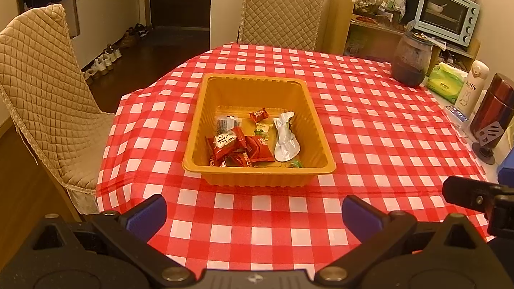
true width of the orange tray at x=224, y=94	0.219 m
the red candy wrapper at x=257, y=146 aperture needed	0.039 m
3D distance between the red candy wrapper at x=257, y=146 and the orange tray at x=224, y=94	0.173 m
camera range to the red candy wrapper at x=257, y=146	0.457 m
